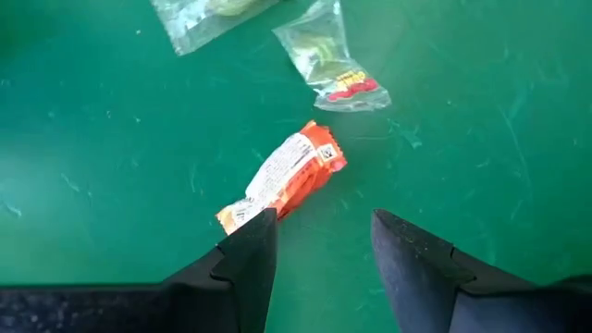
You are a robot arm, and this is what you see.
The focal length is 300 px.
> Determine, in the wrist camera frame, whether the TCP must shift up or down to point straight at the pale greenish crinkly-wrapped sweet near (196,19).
up
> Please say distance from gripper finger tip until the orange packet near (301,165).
~2.3 inches
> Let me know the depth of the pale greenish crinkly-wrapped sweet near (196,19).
~6.4 inches
